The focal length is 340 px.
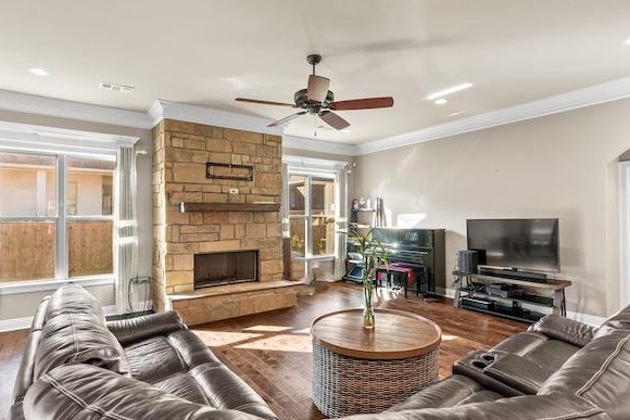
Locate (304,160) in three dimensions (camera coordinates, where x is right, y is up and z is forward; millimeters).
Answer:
(-195, 947, 6500)

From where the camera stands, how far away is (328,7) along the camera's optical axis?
242 cm

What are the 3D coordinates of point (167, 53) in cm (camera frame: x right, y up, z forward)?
(-133, 141, 311)

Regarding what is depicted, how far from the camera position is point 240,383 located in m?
1.81

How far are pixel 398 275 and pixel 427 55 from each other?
11.9ft

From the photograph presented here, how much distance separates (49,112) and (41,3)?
94.8 inches

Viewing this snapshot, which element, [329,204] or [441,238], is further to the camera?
[329,204]

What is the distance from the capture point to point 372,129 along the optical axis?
5823mm

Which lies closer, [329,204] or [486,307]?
[486,307]

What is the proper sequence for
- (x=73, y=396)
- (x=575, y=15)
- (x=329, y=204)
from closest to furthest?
(x=73, y=396)
(x=575, y=15)
(x=329, y=204)

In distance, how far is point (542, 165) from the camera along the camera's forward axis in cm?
448

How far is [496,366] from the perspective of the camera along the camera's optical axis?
171 cm

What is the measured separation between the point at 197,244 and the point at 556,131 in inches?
194

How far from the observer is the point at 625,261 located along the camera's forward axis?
3.95m

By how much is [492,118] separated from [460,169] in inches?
34.2

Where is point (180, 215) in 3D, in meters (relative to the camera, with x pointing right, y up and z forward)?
(-1.78, -0.07, 4.53)

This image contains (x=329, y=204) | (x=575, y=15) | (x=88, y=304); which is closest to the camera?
(x=88, y=304)

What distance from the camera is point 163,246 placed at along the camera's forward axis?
4.52 metres

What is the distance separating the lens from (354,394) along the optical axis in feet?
6.90

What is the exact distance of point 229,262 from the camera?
510 centimetres

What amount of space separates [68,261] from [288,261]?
126 inches

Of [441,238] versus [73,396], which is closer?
[73,396]

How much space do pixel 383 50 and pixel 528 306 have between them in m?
3.86
